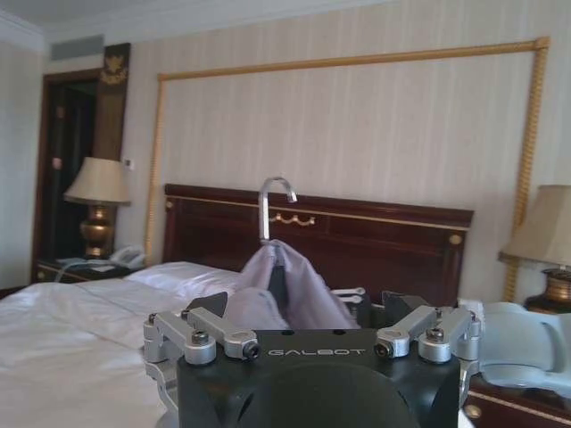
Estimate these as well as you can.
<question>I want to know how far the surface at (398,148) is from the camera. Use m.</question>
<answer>1.87 m</answer>
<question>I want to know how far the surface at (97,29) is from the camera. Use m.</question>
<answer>2.93 m</answer>
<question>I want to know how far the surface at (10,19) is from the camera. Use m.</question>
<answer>3.03 m</answer>
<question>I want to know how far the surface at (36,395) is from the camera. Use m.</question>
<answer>0.88 m</answer>
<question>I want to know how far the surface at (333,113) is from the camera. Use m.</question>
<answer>2.03 m</answer>
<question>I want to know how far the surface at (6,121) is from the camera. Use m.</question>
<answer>3.09 m</answer>
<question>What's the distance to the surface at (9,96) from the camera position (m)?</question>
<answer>3.08 m</answer>
